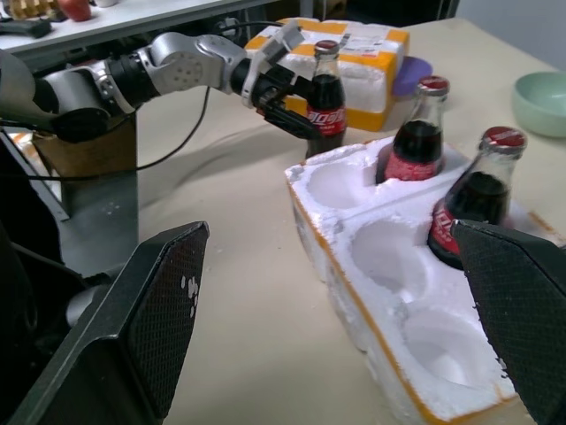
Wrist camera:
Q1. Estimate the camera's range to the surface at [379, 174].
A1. 371 millimeters.

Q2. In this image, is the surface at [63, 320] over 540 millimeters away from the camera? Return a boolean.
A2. False

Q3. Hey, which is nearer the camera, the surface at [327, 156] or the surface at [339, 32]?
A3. The surface at [327, 156].

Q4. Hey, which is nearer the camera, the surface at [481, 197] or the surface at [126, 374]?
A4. The surface at [126, 374].

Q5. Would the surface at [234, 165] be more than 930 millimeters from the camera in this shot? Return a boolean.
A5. False

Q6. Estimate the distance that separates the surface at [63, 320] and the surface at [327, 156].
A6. 362 millimeters.

